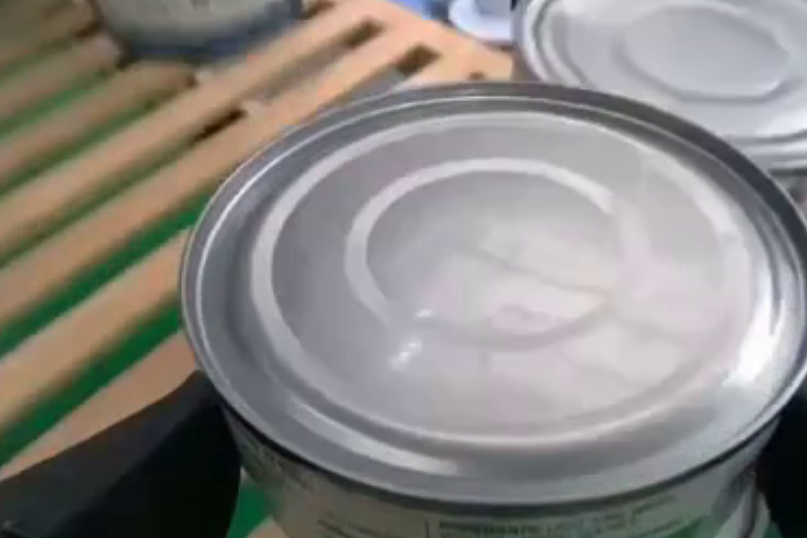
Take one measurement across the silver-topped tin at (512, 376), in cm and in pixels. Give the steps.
True span ≈ 6.8 cm
Edge pixels: (206, 376), (805, 376)
Span in the image = 805 - 206 = 599 px
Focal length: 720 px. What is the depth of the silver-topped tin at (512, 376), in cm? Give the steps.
Depth = focal length · true span / span in the image = 720 · 6.8 / 599 = 8.2 cm
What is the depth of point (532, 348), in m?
0.084
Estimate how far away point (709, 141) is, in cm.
10.6
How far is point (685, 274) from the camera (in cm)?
9.0
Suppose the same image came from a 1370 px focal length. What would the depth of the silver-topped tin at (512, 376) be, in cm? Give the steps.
Depth = focal length · true span / span in the image = 1370 · 6.8 / 599 = 15.6 cm
